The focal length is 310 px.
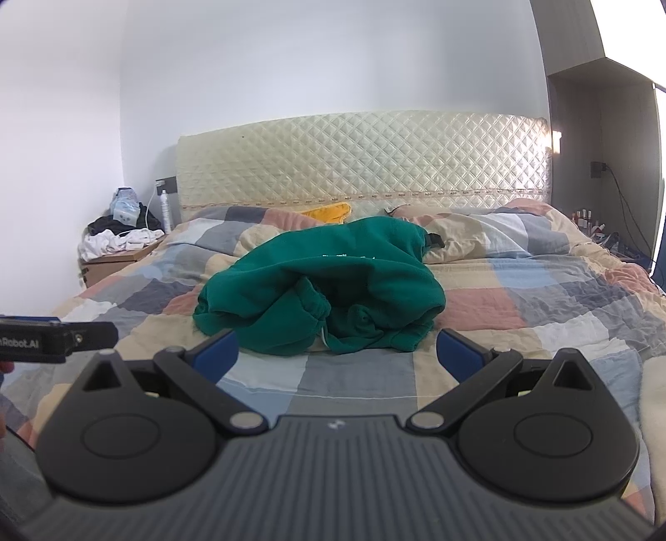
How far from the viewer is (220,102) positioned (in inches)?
52.31

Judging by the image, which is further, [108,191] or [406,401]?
[108,191]

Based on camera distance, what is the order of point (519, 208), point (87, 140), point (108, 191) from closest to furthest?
point (519, 208) < point (87, 140) < point (108, 191)

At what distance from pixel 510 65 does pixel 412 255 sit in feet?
3.995

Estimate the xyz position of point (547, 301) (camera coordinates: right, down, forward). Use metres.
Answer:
(0.475, 0.098, 0.583)

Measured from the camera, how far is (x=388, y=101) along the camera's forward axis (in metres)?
1.269

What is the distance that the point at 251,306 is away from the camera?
482 mm

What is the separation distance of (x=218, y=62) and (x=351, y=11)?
71.7 centimetres

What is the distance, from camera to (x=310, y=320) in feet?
1.490

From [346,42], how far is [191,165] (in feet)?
3.107

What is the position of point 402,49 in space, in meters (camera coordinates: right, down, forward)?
(0.301, -0.979, 1.192)

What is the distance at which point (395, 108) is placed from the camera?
127.5 cm

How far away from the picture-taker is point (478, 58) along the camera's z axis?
1157mm

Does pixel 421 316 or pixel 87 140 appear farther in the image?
pixel 87 140

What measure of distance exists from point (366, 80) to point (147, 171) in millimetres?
1271

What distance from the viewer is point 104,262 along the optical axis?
112.9 centimetres

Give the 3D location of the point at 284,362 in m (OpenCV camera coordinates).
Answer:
(-0.084, 0.164, 0.465)

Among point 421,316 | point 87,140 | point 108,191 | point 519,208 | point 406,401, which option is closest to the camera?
point 406,401

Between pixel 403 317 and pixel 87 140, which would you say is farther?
pixel 87 140

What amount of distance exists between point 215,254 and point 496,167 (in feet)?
3.895

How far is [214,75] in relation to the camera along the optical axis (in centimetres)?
129.0

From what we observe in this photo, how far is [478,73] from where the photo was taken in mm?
1182

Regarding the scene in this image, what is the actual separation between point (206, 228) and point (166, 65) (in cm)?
107.7
